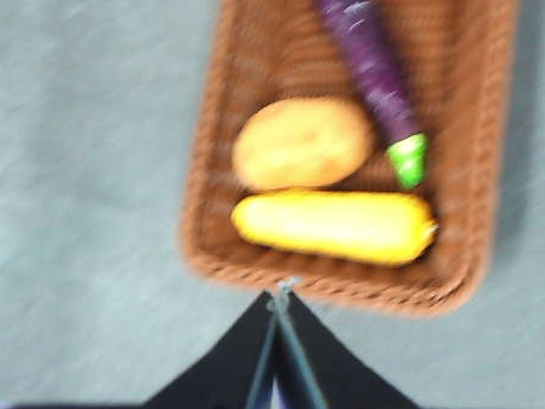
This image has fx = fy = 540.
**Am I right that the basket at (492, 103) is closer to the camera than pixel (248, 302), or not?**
yes

